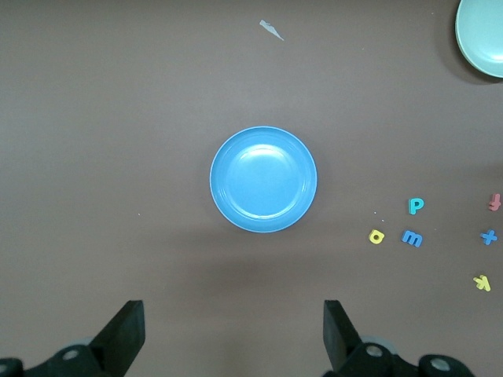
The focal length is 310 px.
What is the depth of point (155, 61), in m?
0.56
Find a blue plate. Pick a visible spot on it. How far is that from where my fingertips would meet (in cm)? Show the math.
Where the fingertips would meet: at (234, 307), depth ≈ 16.4 cm
Blue plate: at (262, 174), depth ≈ 57.8 cm
Forward = object depth − fingertip depth = 57.8 − 16.4 = 41.4 cm
Right of the fingertips ≈ 2.7 cm
Down from the fingertips ≈ -9.5 cm
Distance = √(forward² + right² + down²) = √(41.4² + 2.7² + (-9.5)²) = 42.6 cm
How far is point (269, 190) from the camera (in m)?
0.58
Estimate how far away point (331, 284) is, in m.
0.61
